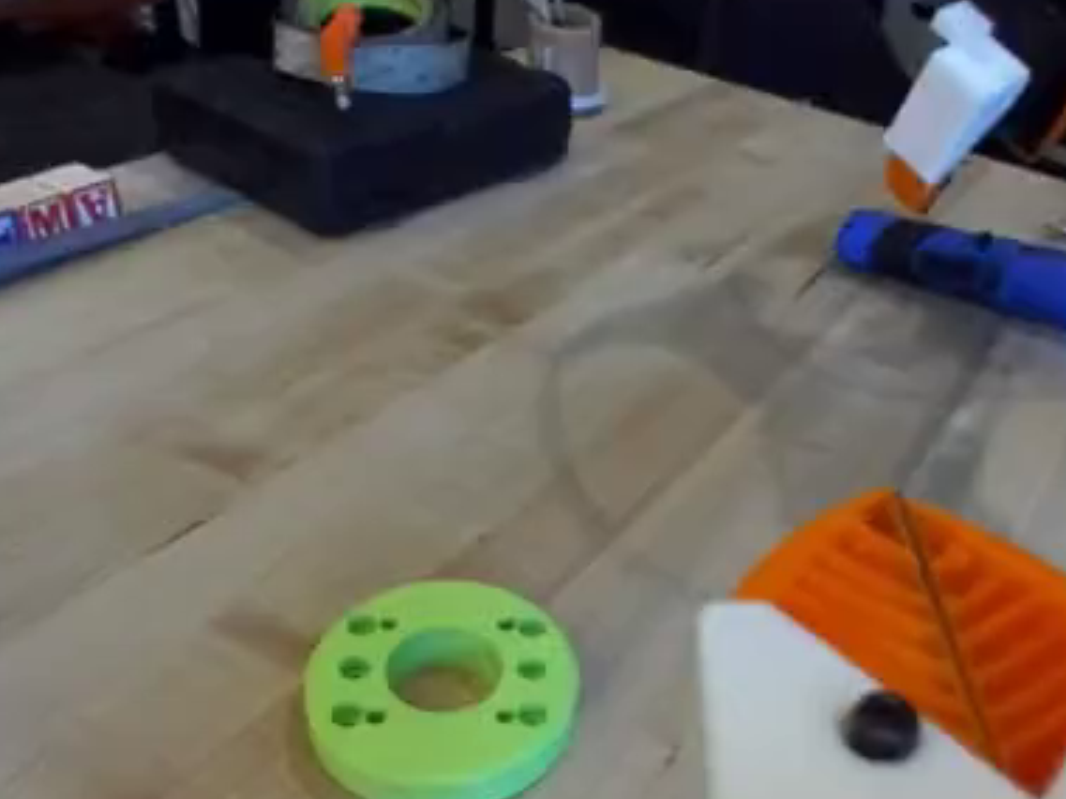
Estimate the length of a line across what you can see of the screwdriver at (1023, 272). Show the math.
True size ≈ 4.2 cm
Opposite edges: (1014, 314), (1029, 246)
Size in the image = √((1029 − 1014)² + (314 − 246)²) = 70 px
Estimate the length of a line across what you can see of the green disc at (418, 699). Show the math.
True size ≈ 8.7 cm
Opposite edges: (305, 699), (578, 699)
Size in the image = 578 − 305 = 273 px
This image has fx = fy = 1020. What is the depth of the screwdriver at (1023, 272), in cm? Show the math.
Distance from the camera = focal length × true size / size in the image = 1020 × 4.2 / 70 = 61.2 cm
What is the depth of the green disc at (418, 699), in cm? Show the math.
Distance from the camera = focal length × true size / size in the image = 1020 × 8.7 / 273 = 32.5 cm
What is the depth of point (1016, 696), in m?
0.125
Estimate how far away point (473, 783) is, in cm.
31.1
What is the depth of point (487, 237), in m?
0.650
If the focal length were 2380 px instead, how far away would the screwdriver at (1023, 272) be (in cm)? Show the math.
Distance from the camera = focal length × true size / size in the image = 2380 × 4.2 / 70 = 142.8 cm
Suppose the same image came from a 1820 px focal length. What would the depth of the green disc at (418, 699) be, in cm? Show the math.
Distance from the camera = focal length × true size / size in the image = 1820 × 8.7 / 273 = 58.0 cm
